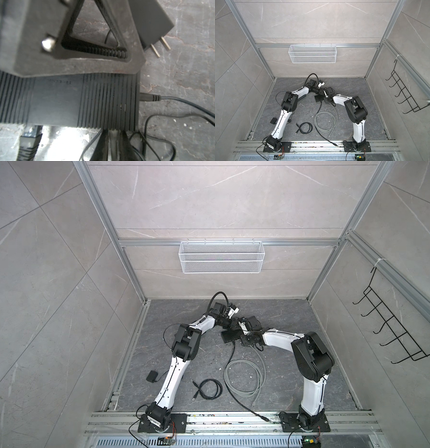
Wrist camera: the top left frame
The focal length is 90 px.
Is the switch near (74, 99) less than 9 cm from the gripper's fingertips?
Yes
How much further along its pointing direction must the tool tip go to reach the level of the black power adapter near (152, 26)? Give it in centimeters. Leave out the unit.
4.2
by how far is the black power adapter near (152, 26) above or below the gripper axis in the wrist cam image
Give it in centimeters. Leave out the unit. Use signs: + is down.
-9.1
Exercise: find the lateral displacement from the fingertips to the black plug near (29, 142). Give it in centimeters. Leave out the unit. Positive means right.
-6.7
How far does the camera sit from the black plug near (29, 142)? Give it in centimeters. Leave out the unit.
7.3
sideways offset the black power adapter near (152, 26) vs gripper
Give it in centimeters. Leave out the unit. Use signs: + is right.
3.9
